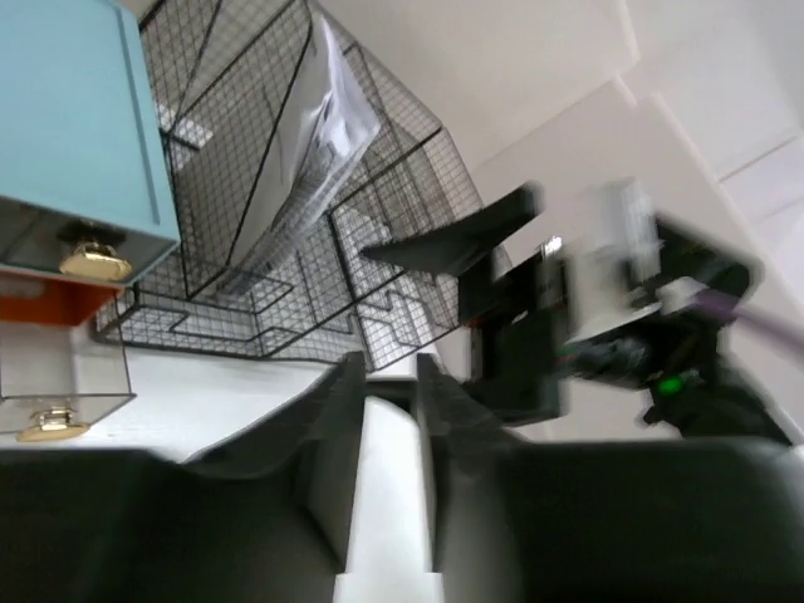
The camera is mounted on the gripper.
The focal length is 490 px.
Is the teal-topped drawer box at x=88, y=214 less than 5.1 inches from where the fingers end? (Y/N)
N

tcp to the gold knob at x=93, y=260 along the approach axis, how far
5.4 inches

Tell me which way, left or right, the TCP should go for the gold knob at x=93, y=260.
left

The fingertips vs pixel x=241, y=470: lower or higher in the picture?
higher

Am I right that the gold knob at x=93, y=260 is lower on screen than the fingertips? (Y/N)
N

